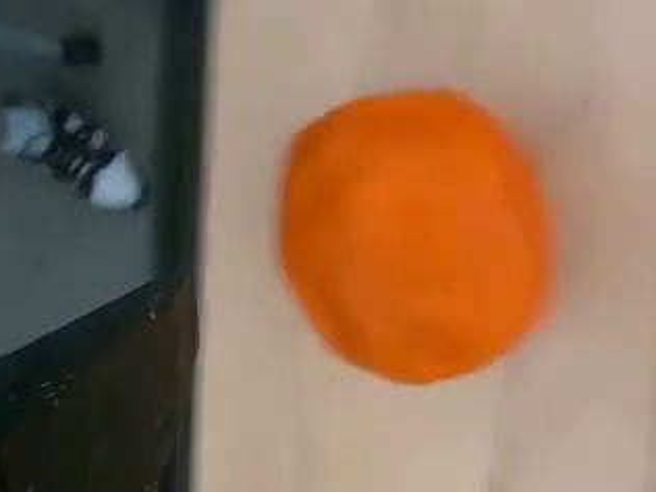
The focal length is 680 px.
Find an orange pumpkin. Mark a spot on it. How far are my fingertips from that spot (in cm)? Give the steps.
Where the fingertips would meet: pixel (451, 294), depth ≈ 10.9 cm
Orange pumpkin: pixel (416, 235), depth ≈ 14.5 cm
Ahead = object depth − fingertip depth = 14.5 − 10.9 = 3.6 cm
Right of the fingertips ≈ -0.4 cm
Down from the fingertips ≈ -0.6 cm
Total distance = √(ahead² + right² + down²) = √(3.6² + (-0.4)² + (-0.6)²) = 3.7 cm
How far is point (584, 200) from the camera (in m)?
0.195
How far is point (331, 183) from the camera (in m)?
0.151
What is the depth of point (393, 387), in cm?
21.4
